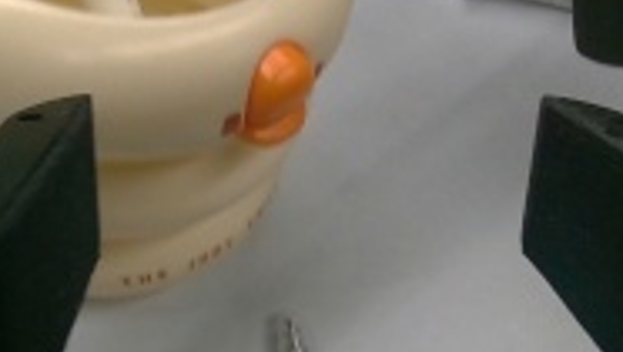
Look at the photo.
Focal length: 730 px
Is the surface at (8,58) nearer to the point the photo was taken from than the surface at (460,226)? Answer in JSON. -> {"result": true}
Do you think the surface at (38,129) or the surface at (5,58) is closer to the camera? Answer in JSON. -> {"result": "surface at (38,129)"}
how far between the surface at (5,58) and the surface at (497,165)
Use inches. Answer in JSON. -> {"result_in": 7.1}
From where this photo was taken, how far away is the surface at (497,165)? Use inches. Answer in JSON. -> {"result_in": 10.1}
